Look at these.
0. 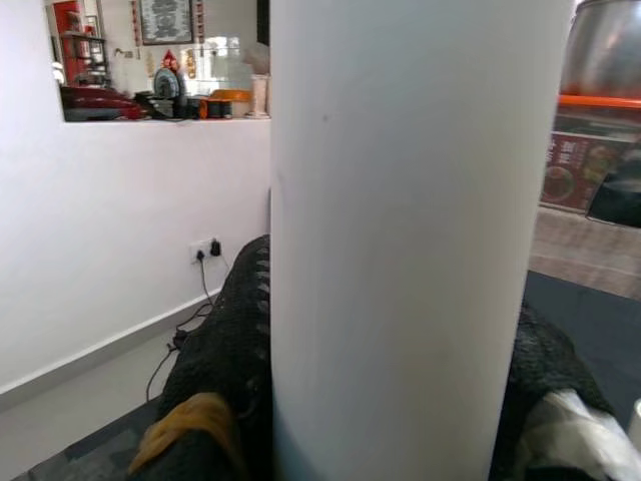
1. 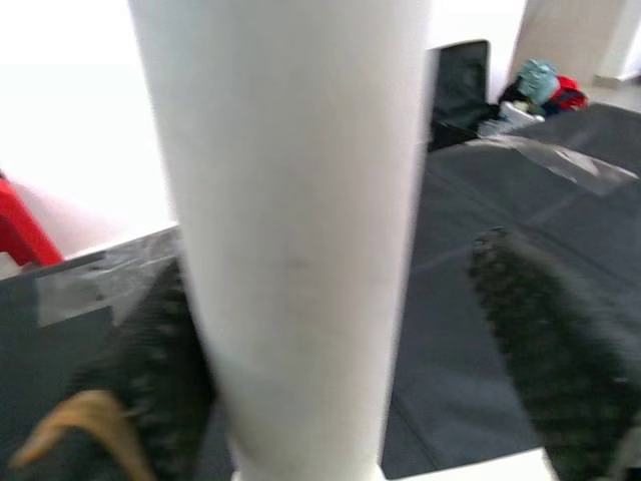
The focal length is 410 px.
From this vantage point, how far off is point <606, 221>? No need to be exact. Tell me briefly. About 345 mm.
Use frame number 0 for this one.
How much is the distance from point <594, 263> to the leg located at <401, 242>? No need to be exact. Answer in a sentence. That's roughly 1065 mm.
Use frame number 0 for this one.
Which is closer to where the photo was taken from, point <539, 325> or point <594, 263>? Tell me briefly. Point <539, 325>, I think.
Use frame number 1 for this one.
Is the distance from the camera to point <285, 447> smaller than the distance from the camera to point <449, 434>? Yes
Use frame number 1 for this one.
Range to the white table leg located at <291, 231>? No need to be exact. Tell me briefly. Estimated at 54 mm.
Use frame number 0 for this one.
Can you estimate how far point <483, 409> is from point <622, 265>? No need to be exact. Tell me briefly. Best guess: 1055 mm.
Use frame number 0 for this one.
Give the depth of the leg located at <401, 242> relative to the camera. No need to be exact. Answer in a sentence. The leg located at <401, 242> sits about 55 mm away.
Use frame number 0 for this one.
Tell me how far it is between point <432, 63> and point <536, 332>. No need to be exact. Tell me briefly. Looks like 45 mm.
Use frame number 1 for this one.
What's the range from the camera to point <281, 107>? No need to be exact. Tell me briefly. 48 mm.
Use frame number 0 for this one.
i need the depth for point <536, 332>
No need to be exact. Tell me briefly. Looks like 65 mm.
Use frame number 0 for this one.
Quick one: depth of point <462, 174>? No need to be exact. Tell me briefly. Close to 54 mm.
